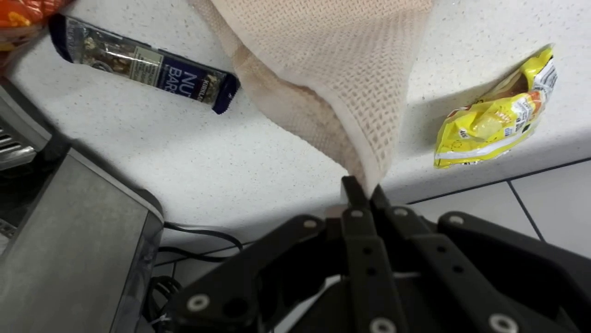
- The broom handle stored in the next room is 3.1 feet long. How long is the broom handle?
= 3.1 feet
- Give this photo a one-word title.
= Countertop
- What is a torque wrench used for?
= It tightens a nut or bolt to a chosen torque.
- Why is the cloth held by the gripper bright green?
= It isn't green; it's pale pinkish-beige.
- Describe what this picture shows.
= A black gripper holds a pale textured cloth over a white speckled counter with a few snack packets on it and a grey metal appliance at the left.
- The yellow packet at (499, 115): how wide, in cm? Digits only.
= 6.4
